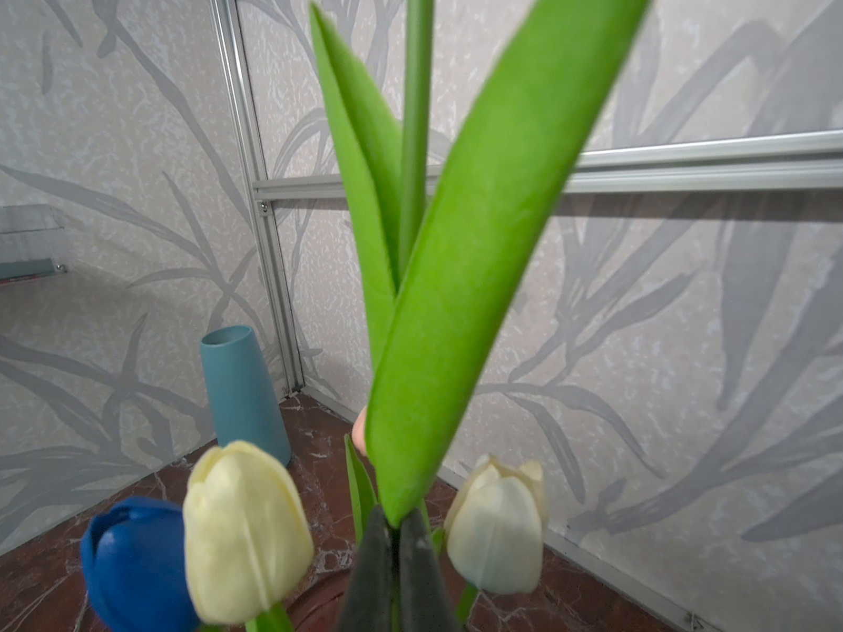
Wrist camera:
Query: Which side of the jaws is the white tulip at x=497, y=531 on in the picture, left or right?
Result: right
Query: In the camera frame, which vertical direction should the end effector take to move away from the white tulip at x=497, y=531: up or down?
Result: up
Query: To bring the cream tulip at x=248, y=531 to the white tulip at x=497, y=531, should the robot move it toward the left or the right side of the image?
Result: right
